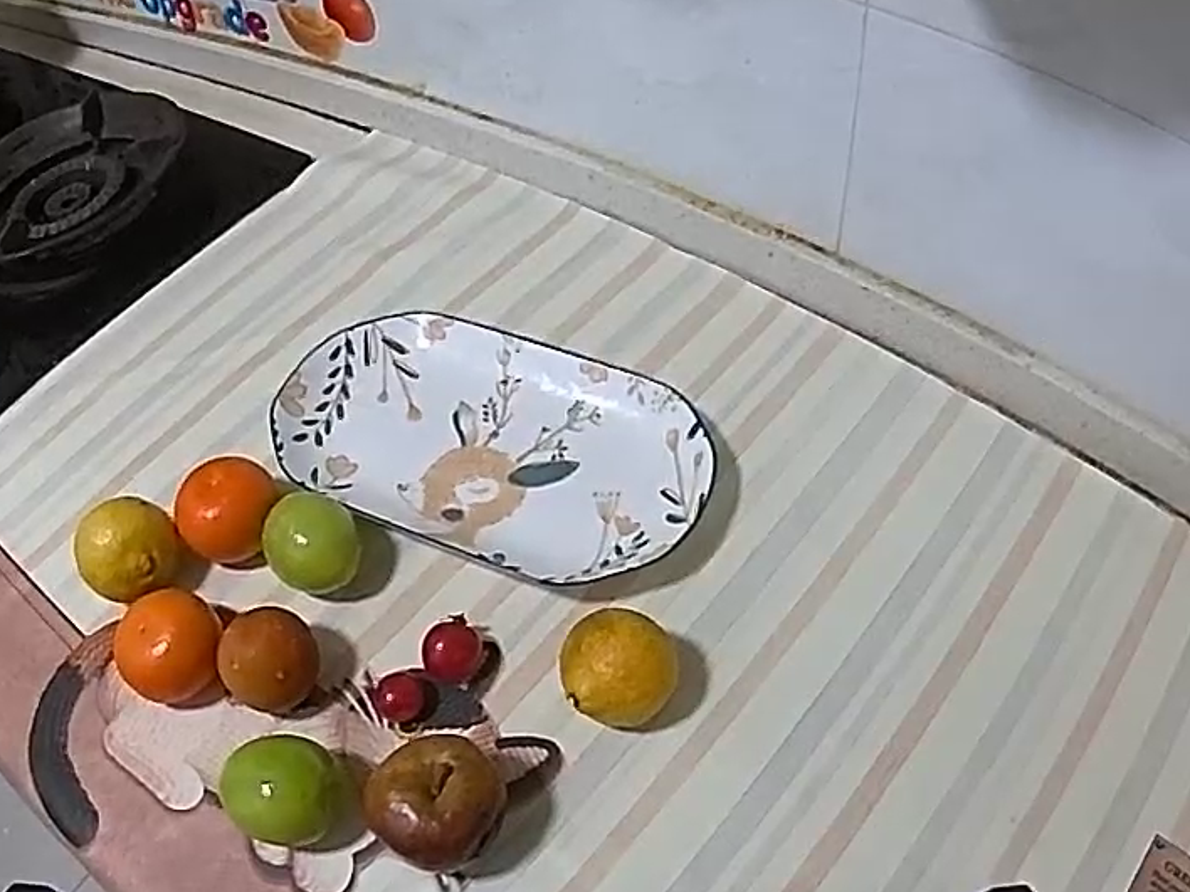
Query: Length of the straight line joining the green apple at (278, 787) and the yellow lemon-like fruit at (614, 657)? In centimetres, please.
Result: 17.1 cm.
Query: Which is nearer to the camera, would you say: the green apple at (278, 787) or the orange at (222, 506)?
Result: The green apple.
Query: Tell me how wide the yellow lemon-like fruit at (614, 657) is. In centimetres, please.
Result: 5.8 cm.
